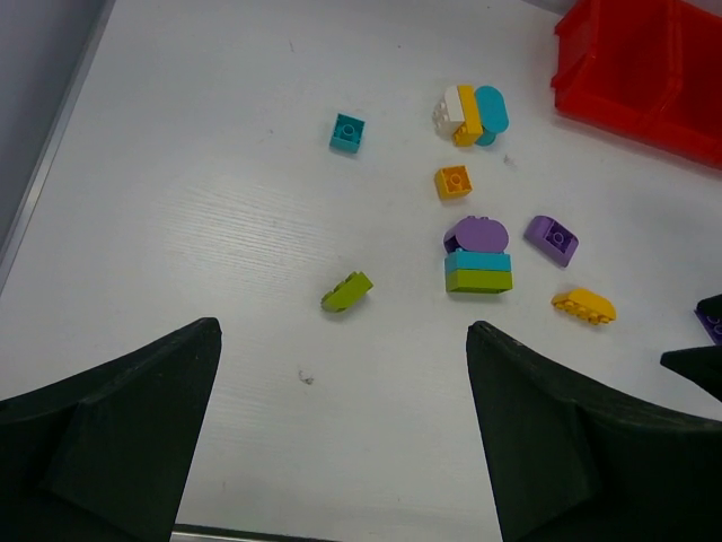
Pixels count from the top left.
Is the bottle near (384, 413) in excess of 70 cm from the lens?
bottle not found
